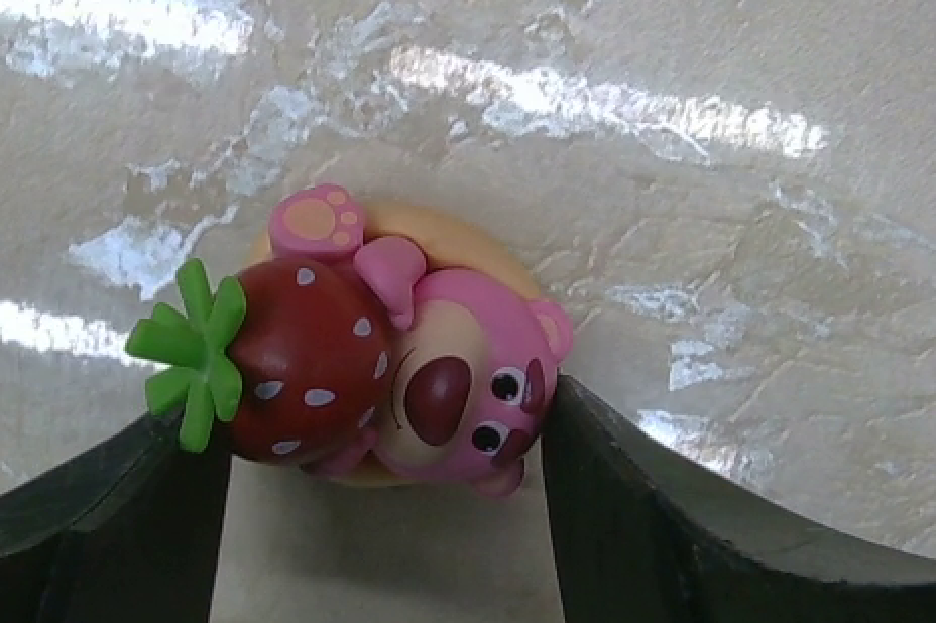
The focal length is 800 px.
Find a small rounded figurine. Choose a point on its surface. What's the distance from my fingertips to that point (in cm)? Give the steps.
Where the fingertips would meet: at (387, 394), depth ≈ 14.9 cm
Small rounded figurine: at (382, 347), depth ≈ 12.5 cm
Forward = object depth - fingertip depth = 12.5 - 14.9 = -2.4 cm
Right of the fingertips ≈ -0.1 cm
Down from the fingertips ≈ -1.0 cm
Straight-line distance = sqrt(forward^2 + right^2 + down^2) = sqrt((-2.4)^2 + (-0.1)^2 + (-1.0)^2) = 2.6 cm
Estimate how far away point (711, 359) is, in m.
0.158
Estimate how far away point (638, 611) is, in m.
0.088
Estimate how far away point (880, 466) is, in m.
0.160
